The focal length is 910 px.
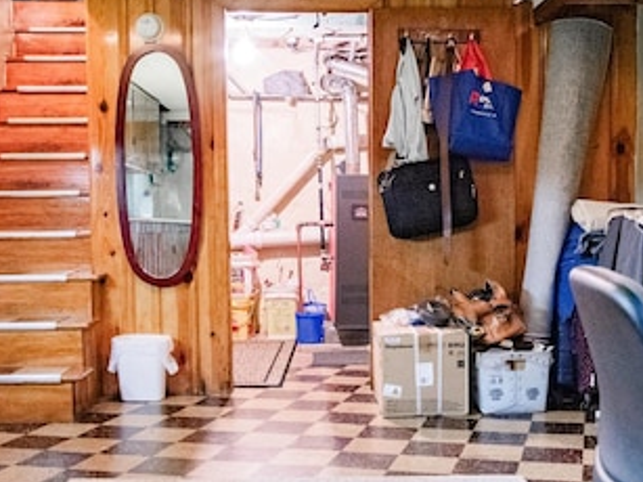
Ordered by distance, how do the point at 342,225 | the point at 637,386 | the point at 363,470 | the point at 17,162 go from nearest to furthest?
the point at 637,386
the point at 363,470
the point at 17,162
the point at 342,225

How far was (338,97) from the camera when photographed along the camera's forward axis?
8397 mm

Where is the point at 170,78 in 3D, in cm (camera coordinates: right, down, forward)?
(-84, -90, 519)

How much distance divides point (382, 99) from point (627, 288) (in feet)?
12.8

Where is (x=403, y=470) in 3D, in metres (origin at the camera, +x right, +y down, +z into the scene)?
(0.33, 0.92, 3.60)

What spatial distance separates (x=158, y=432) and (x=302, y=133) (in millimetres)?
4821

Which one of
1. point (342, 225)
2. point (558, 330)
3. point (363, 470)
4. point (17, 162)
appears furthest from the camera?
point (342, 225)

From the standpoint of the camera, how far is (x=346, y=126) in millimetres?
8130

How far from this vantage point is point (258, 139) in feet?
28.3

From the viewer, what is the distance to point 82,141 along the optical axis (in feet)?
19.3

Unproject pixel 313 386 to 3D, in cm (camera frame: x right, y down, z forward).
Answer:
(-5, 87, 540)

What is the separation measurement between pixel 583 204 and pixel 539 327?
693 millimetres

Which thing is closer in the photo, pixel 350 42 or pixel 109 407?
pixel 109 407

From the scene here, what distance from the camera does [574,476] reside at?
3438mm

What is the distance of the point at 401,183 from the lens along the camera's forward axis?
500 cm

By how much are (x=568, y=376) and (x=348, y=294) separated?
302cm

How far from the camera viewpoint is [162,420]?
15.0ft

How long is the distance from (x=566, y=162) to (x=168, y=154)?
2211 mm

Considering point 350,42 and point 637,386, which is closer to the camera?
point 637,386

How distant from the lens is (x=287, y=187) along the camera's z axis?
855 cm

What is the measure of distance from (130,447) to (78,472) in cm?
41

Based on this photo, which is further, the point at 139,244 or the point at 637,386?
the point at 139,244

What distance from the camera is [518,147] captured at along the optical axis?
516 centimetres
